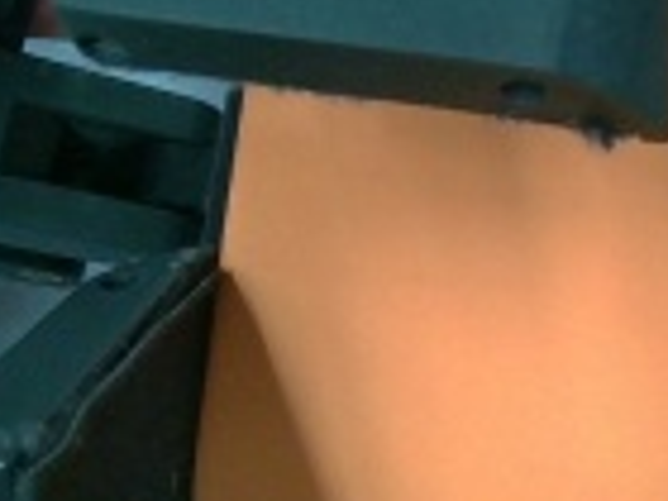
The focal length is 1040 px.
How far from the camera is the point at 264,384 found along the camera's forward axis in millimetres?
84

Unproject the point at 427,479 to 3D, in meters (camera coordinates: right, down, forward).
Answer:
(0.007, 0.018, 0.081)

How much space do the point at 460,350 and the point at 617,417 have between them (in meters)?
0.01

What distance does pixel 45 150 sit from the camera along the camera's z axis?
0.12m

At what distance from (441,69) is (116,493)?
1.37 inches

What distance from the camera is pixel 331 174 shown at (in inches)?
3.36

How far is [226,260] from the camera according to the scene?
0.283 ft

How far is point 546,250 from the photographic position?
0.08m

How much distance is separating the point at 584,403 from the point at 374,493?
18mm

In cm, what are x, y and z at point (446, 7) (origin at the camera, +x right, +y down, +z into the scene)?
(0.7, -1.4, 6.1)

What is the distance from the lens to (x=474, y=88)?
0.06 meters

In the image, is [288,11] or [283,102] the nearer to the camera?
[288,11]

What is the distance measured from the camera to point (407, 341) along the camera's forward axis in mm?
83

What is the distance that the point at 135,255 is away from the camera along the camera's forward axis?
0.397ft

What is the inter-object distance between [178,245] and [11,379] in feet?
0.17

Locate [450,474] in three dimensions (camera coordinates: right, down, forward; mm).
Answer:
(9, 17, 80)

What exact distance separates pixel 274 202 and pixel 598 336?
2.8 cm

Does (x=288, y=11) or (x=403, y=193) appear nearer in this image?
(x=288, y=11)

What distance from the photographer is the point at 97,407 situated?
0.224ft
